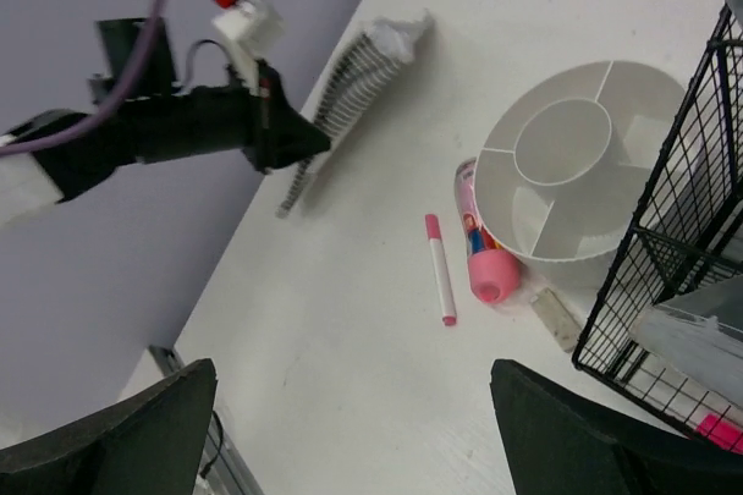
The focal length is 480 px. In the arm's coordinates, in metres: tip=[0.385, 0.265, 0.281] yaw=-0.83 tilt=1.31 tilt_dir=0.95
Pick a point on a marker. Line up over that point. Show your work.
Marker: pixel (431, 223)
Spot straight below the gripper: (596, 442)
Offset right in the picture ≈ -0.116 m
Offset up in the picture ≈ 0.229 m
Picture right, in the arm's axes = (cos(yaw), sin(yaw)) = (cos(-0.83), sin(-0.83)) = (0.675, -0.738)
Picture up, in the arm's axes = (-sin(yaw), cos(yaw)) = (0.738, 0.675)
Move = offset right × picture right + offset up × picture up = -0.116 × (0.675, -0.738) + 0.229 × (0.738, 0.675) = (0.091, 0.240) m
New position = tip + move = (0.385, 0.265) + (0.091, 0.240) = (0.476, 0.505) m
Length of the move = √(0.091² + 0.240²) = 0.257 m
Lined up already (within 0.02 m)? 0.257 ≥ 0.02, so no
